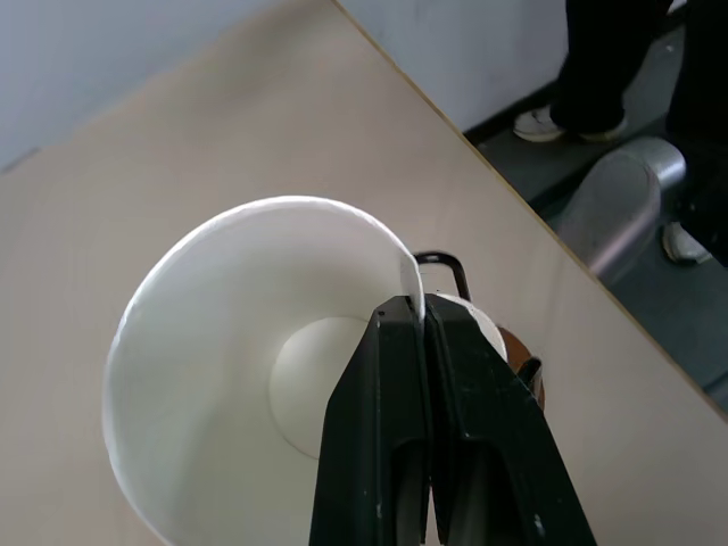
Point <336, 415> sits 6cm from the camera.
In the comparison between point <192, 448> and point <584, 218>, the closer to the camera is point <192, 448>.
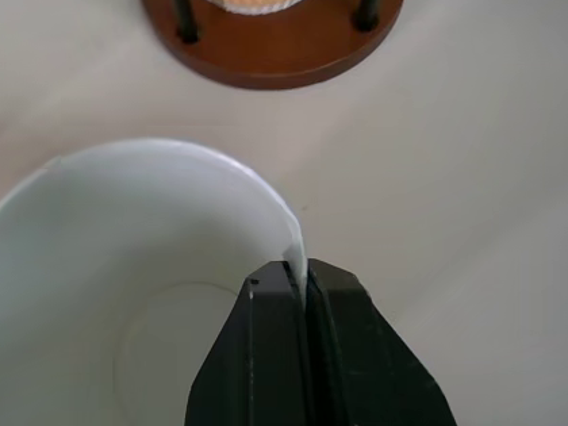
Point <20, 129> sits 21cm from the camera.
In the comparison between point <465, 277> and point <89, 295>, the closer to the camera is point <89, 295>.
